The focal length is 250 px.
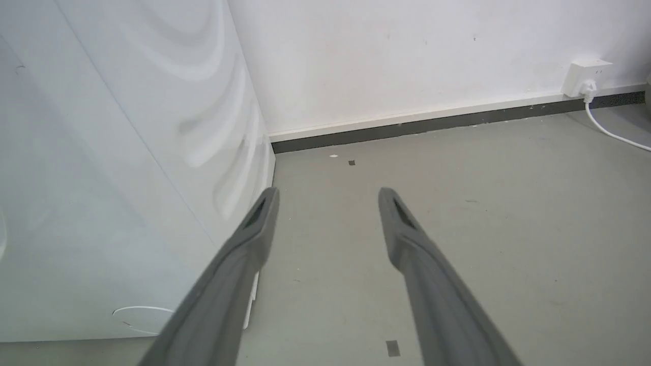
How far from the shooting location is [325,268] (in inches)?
18.94

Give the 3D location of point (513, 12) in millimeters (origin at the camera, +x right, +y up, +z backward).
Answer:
(455, 402, -574)

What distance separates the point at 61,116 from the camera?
0.15 metres

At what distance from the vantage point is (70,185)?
0.18 metres

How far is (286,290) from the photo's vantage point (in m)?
0.46

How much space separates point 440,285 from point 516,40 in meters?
0.81

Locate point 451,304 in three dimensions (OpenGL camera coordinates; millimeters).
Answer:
(33, -32, -63)

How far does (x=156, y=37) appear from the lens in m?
0.26

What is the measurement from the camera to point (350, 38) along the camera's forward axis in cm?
59.2

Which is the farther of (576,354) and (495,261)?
(495,261)

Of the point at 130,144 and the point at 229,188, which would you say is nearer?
the point at 130,144

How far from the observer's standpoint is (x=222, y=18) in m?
0.48

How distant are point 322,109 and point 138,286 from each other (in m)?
0.57

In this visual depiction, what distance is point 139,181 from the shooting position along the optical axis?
0.21m

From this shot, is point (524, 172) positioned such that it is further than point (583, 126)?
No

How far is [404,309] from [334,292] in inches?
4.66

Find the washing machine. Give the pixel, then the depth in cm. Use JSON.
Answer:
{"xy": [101, 178], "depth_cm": 17.7}

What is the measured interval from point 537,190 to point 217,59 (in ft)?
2.32
